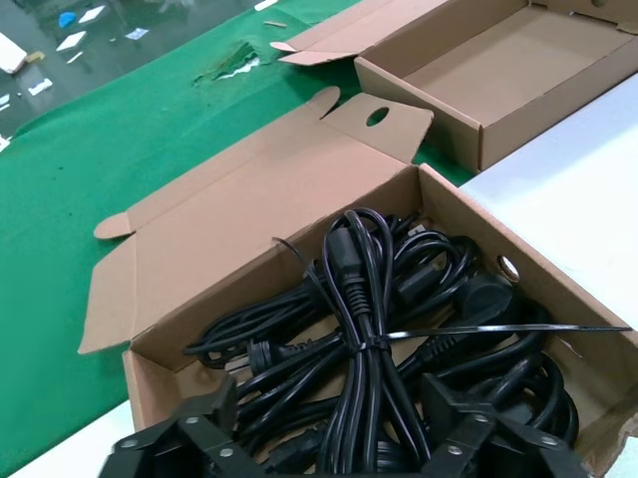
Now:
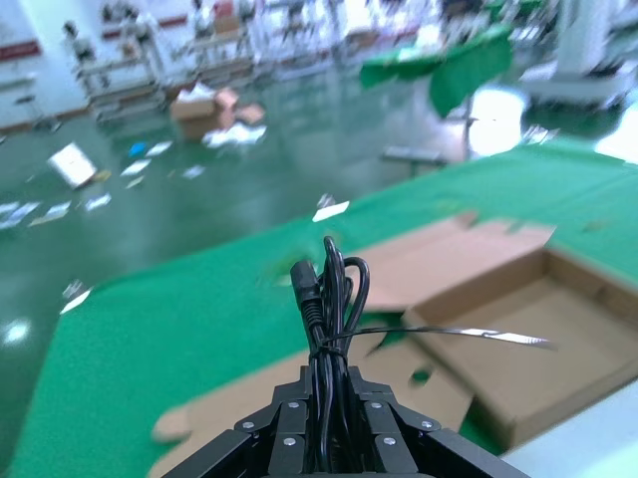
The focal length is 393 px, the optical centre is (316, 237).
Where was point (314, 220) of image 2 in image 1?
[255, 11]
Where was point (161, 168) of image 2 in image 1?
[103, 37]
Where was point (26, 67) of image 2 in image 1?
out of view
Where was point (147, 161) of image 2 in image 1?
[82, 33]
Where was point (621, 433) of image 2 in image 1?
[605, 131]
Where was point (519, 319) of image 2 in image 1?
[495, 52]
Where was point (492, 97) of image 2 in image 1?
out of view
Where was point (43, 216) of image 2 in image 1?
out of view
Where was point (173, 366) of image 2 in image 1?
[111, 179]
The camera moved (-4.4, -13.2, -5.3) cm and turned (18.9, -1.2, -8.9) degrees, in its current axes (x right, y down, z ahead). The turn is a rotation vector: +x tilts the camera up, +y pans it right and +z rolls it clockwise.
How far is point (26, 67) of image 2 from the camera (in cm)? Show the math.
In image 1: out of view, so can't triangulate
Depth by eye ≈ 593.1 cm
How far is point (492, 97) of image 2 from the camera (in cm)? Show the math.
In image 1: out of view, so can't triangulate
Depth by eye ≈ 389.3 cm
